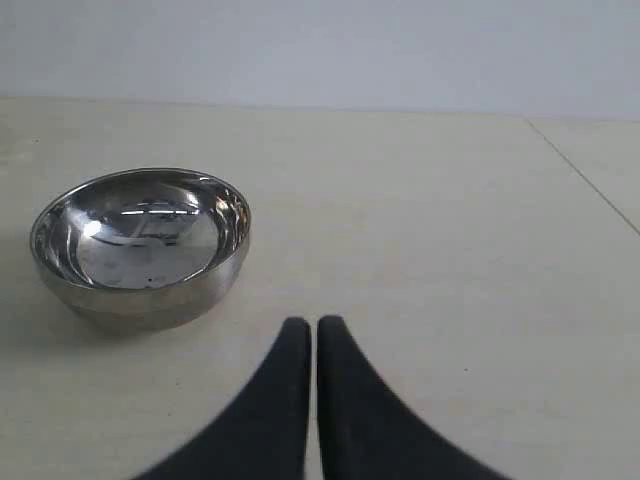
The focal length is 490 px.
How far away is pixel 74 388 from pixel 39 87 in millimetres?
463

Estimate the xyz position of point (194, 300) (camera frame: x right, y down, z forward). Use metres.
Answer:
(-0.080, 0.051, 0.316)

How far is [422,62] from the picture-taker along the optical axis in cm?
62.9

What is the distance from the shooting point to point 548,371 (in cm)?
32.9

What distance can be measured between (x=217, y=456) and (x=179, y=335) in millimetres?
284

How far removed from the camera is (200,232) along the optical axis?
41.2 cm

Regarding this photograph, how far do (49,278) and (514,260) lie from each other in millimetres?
350

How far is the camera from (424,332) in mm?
349

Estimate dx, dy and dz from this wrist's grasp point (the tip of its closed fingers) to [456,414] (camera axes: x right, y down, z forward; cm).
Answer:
(8.3, 8.5, 17.8)

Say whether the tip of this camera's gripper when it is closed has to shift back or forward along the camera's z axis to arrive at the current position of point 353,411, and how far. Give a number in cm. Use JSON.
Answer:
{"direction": "back", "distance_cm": 4.4}

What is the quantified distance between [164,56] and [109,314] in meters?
0.402

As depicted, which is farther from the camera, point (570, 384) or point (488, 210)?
point (488, 210)

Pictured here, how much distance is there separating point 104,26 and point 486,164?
467 millimetres

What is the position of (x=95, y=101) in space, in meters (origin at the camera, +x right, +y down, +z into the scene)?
(-0.280, -0.149, 0.624)

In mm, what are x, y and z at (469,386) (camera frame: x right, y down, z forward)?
(96, 105, 315)

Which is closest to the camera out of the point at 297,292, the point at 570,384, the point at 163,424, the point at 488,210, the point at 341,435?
the point at 341,435

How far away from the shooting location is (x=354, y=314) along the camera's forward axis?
0.358m

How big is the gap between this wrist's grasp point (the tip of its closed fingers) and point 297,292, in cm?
25.4

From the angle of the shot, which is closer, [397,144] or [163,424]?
[163,424]

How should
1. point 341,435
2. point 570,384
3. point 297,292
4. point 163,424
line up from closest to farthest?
point 341,435
point 163,424
point 570,384
point 297,292

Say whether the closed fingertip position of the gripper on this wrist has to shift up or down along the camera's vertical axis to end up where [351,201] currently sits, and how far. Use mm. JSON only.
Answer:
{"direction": "up", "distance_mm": 50}

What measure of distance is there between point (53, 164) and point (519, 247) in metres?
0.454

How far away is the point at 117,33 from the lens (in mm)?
581

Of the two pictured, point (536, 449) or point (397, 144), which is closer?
point (536, 449)

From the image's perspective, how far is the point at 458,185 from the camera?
0.520 meters

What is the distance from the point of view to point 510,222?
1.546ft

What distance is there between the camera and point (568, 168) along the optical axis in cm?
57.2
